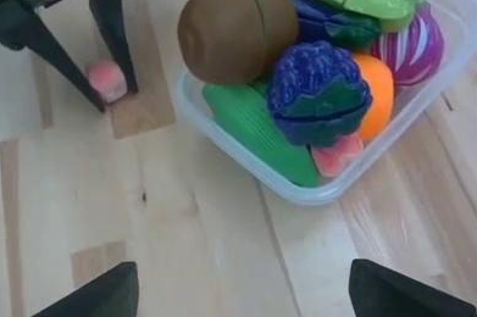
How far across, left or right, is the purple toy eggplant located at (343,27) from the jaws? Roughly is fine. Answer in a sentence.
That's 6 cm right.
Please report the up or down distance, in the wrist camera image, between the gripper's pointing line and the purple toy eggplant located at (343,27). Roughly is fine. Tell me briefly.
Looks like 7 cm up.
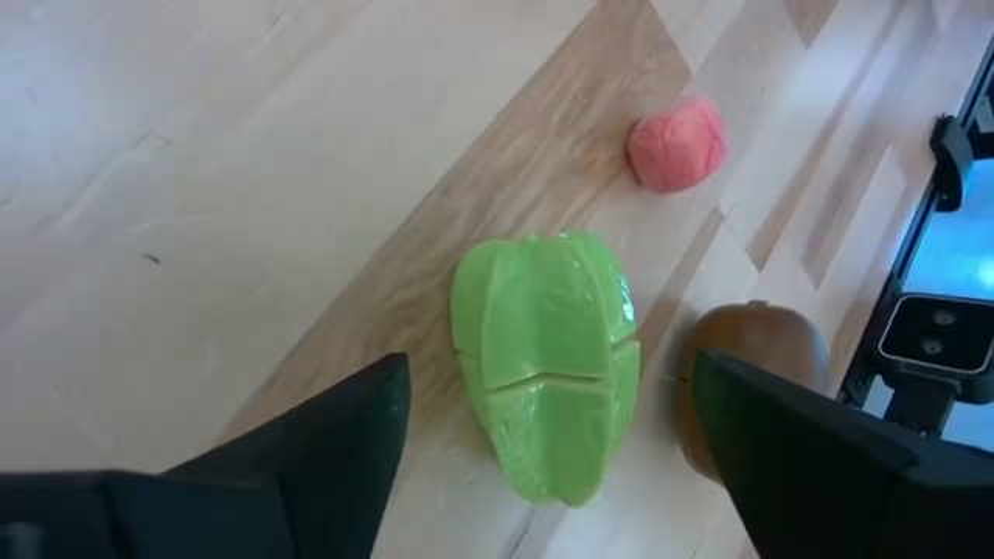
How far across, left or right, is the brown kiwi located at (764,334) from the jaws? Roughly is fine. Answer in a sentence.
That's 8 cm right.
